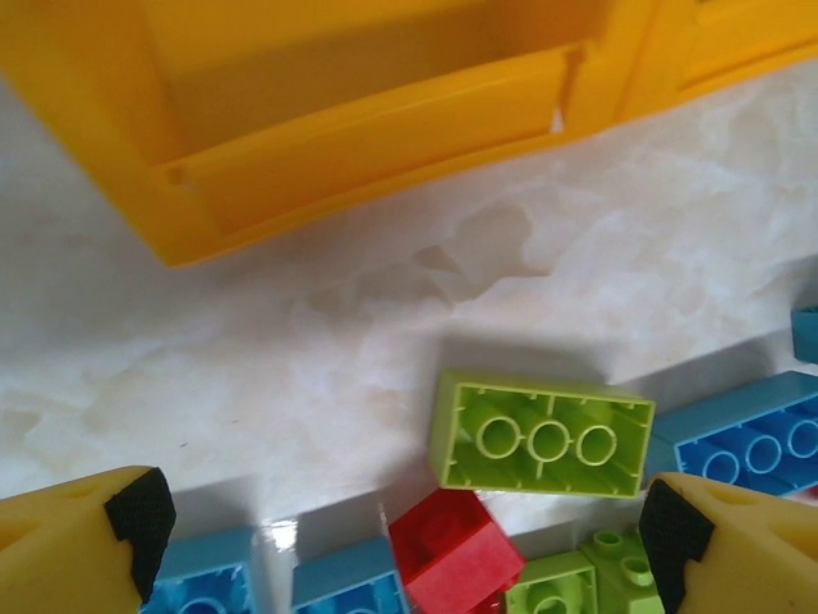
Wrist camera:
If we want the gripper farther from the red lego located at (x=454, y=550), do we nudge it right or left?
left
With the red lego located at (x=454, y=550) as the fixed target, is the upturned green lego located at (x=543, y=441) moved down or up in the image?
down
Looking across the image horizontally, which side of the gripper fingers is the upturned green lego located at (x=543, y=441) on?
right
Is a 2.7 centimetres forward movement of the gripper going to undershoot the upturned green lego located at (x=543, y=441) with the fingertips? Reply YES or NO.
YES
